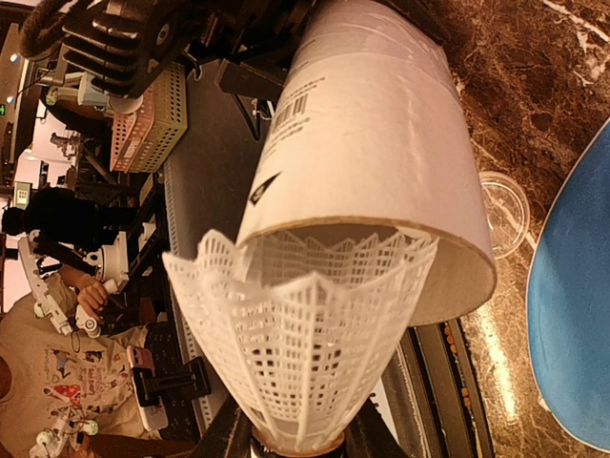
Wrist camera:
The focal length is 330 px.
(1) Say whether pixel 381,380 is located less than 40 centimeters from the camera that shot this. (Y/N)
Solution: Y
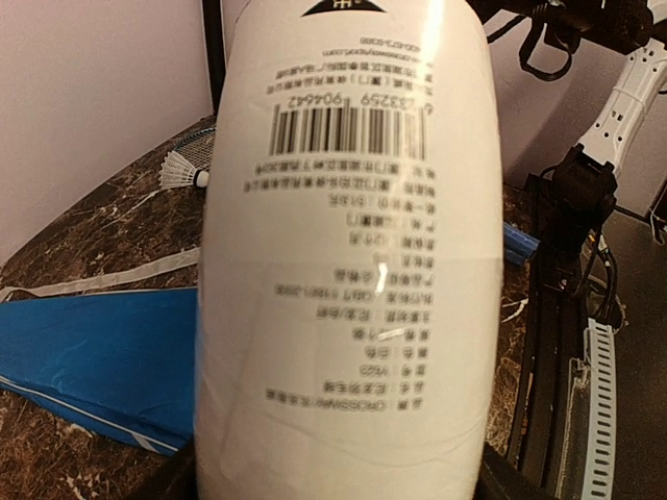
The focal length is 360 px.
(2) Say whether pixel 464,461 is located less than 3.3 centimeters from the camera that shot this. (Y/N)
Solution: N
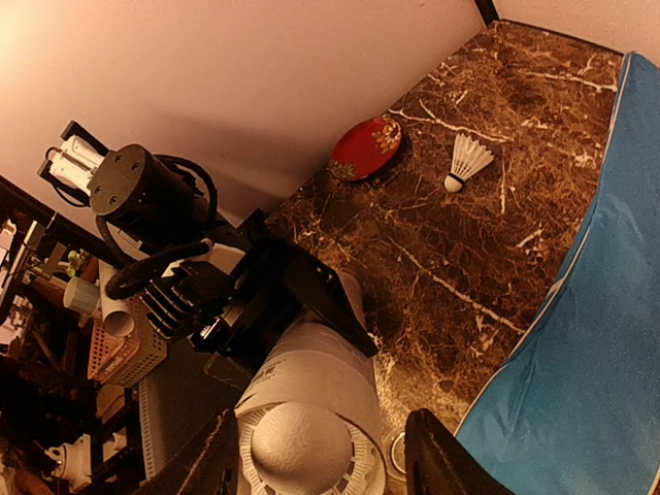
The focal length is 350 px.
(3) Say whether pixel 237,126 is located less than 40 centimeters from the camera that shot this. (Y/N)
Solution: N
